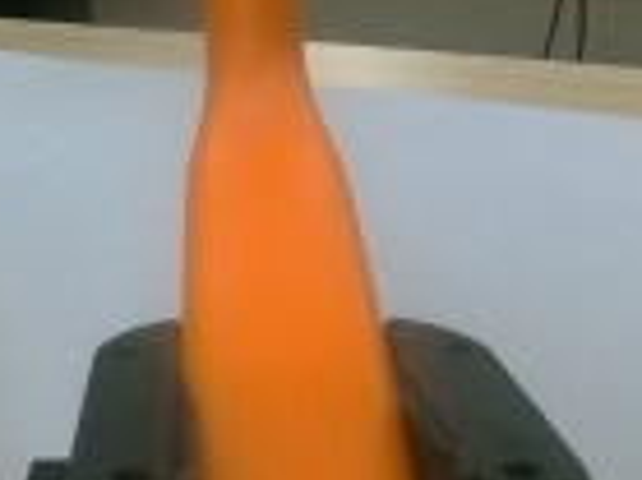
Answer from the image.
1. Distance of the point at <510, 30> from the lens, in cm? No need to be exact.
149
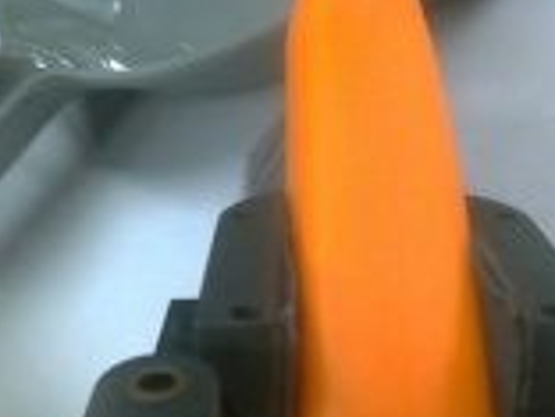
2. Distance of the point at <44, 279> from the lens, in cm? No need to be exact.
21
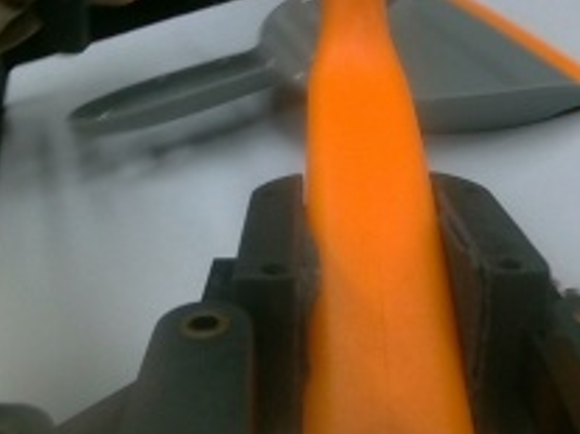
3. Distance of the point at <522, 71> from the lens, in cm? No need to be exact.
31
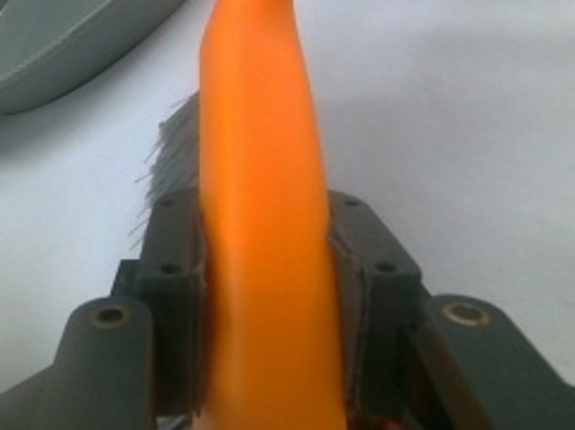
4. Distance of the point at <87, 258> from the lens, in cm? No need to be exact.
17
